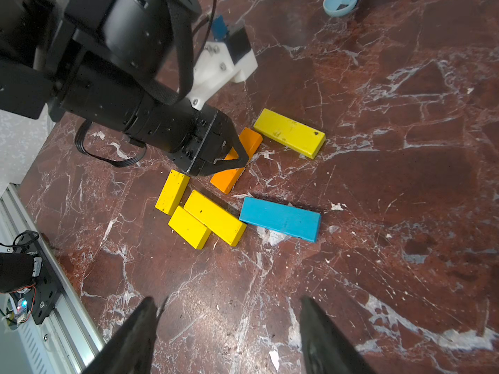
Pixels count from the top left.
* **the blue block at pixel (x=291, y=221) width estimate:** 0.029 m
* **depth of the orange bar at pixel (x=225, y=181):** 0.318 m
* **the blue block at pixel (x=291, y=221) size along longest axis:** 0.089 m
* **point-to-point distance the blue block at pixel (x=291, y=221)–the orange bar at pixel (x=225, y=181):** 0.099 m
